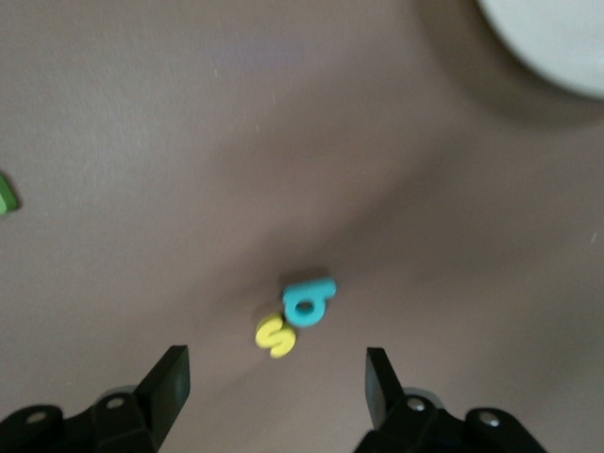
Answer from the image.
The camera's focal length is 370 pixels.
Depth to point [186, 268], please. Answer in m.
0.213
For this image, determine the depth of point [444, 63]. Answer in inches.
7.8
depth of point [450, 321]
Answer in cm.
24.3
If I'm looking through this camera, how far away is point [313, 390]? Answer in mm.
246
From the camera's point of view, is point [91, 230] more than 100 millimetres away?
Yes.
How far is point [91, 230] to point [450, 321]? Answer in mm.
229
